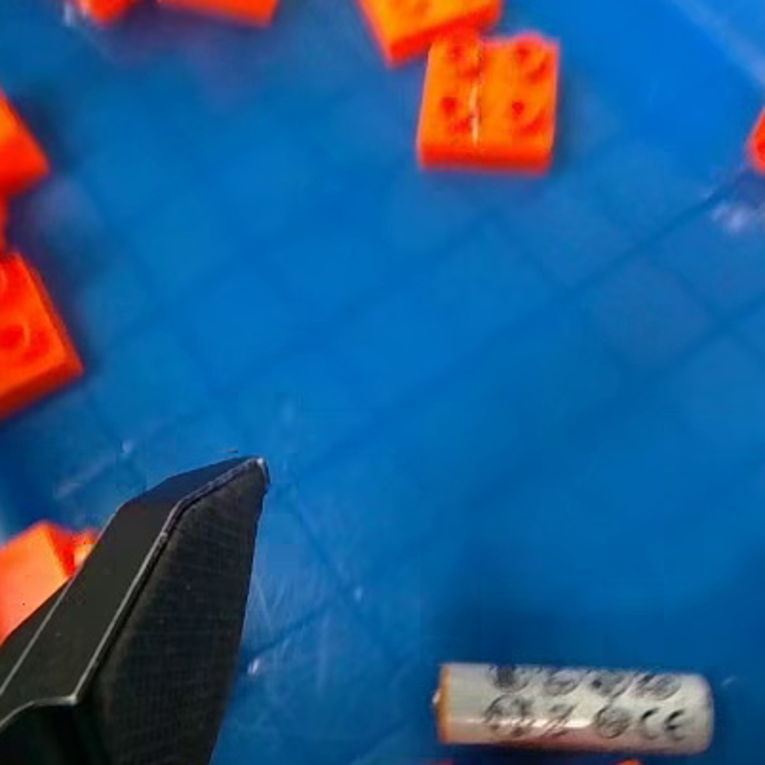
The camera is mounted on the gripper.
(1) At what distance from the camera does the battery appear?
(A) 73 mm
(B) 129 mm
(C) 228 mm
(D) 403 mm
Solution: (B) 129 mm
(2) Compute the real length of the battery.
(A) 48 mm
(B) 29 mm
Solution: (A) 48 mm
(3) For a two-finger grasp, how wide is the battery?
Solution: 14 mm
